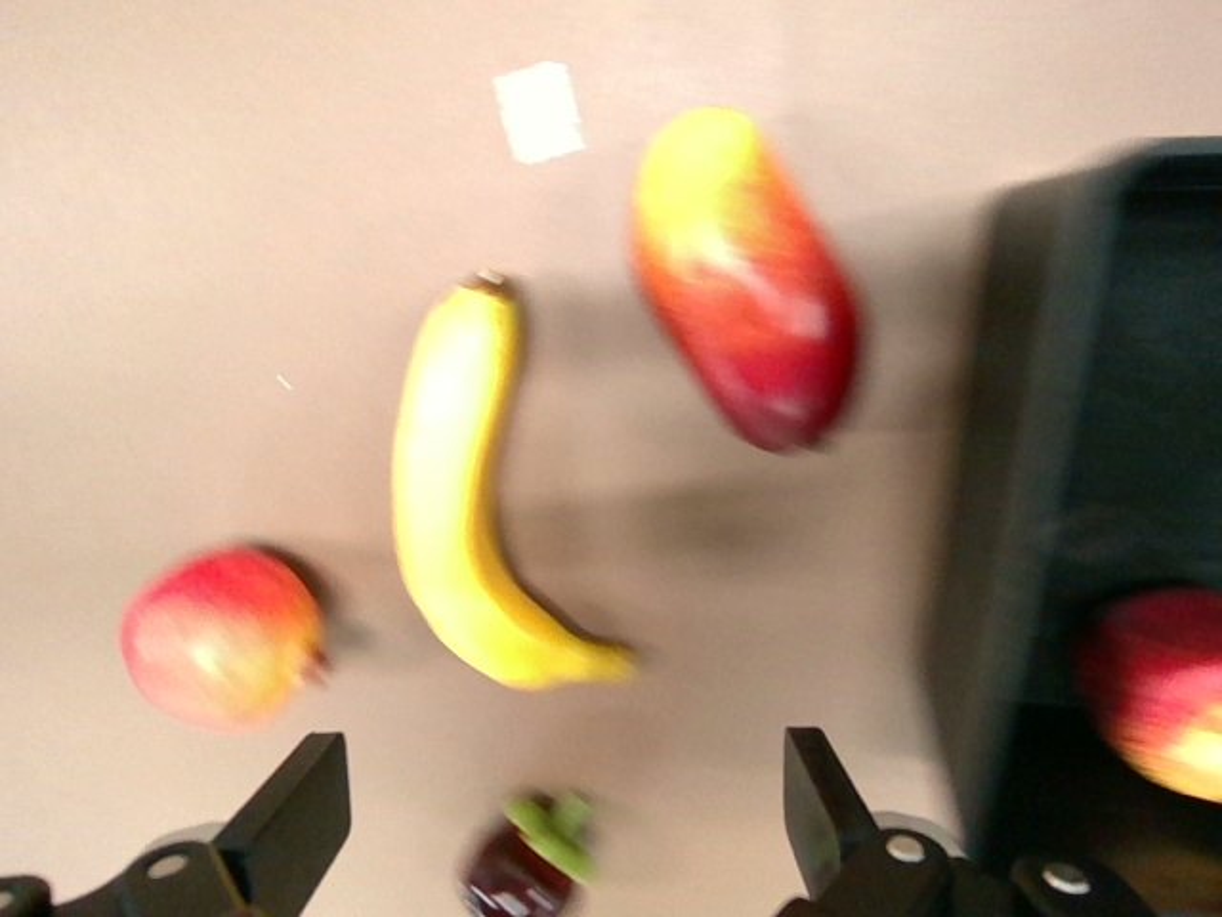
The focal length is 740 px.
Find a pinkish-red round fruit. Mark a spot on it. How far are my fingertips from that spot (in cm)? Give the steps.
Where the fingertips would meet: at (570, 746), depth: about 16.4 cm
Pinkish-red round fruit: at (220, 637), depth: about 31.0 cm
Forward = object depth - fingertip depth = 31.0 - 16.4 = 14.6 cm
Right of the fingertips: about -15.7 cm
Down from the fingertips: about 1.0 cm
Total distance = sqrt(forward^2 + right^2 + down^2) = sqrt(14.6^2 + (-15.7)^2 + 1.0^2) = 21.5 cm
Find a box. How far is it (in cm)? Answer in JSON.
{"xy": [1089, 383], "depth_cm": 28.1}
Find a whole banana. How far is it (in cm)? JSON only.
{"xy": [461, 518], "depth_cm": 30.6}
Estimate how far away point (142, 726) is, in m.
0.421
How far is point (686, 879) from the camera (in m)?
0.404
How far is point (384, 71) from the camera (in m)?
0.279
